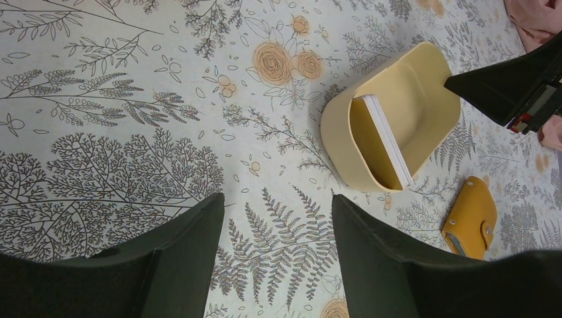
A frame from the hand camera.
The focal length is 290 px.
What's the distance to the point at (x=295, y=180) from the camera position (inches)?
9.8 inches
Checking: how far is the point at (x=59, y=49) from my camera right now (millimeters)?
170 millimeters
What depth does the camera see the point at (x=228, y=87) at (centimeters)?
22.5 centimeters
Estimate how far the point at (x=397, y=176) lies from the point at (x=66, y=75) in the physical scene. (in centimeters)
24.1 centimeters
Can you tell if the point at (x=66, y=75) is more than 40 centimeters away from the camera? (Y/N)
N
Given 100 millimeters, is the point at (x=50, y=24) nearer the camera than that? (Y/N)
N
